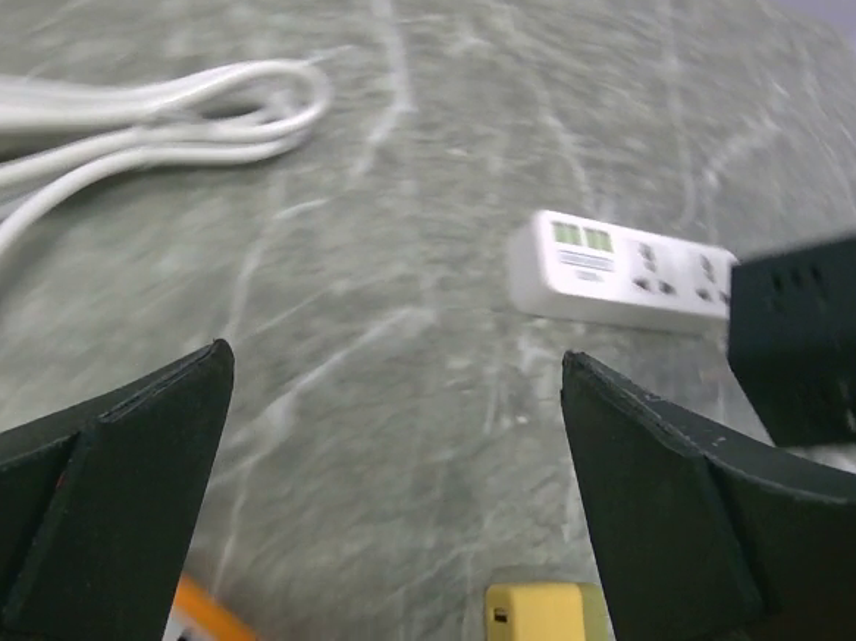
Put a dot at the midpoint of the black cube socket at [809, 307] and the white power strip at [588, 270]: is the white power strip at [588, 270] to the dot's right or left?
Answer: left
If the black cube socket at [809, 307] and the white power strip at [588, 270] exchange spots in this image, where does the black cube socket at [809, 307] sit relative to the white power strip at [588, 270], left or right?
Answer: left
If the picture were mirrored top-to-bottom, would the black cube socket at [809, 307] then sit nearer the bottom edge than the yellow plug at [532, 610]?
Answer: yes
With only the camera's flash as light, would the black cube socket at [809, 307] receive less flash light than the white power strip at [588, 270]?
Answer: no
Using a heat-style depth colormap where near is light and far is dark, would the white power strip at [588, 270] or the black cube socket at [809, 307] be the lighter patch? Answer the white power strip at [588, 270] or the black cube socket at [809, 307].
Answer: the black cube socket
